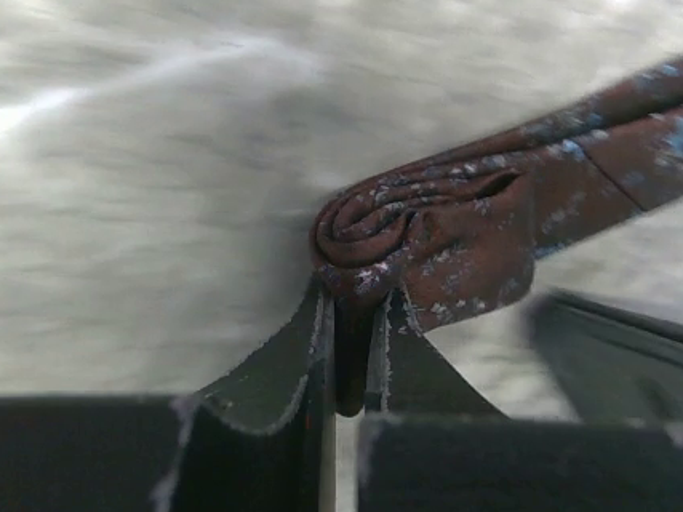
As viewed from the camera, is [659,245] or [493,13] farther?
[659,245]

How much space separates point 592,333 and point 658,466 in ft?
0.504

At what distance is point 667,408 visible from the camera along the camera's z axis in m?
0.167

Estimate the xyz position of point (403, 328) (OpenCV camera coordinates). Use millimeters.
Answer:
(11, 12, 108)

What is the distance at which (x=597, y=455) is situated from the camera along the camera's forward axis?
32mm

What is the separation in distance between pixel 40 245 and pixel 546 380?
16.1 centimetres

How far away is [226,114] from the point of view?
0.460 feet

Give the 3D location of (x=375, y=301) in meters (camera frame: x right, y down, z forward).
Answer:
(0.007, 0.009, 0.126)

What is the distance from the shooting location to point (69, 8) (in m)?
0.121

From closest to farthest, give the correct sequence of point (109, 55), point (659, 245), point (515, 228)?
point (109, 55) < point (515, 228) < point (659, 245)

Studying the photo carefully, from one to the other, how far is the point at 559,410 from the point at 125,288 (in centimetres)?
15.6

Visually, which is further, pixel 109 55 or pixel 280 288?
pixel 280 288

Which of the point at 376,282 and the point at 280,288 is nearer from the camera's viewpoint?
the point at 376,282

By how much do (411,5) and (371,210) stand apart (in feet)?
0.166

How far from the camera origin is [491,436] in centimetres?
3.3

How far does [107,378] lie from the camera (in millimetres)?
153

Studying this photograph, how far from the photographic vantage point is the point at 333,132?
0.151m

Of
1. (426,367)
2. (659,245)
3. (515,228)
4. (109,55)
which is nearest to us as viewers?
(426,367)

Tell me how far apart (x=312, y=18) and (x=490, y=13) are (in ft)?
0.159

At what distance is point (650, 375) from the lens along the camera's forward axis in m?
0.167

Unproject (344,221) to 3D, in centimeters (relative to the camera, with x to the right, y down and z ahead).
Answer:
(0.1, -0.8, 14.4)

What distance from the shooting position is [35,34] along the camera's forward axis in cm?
12.1

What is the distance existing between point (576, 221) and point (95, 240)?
130 millimetres
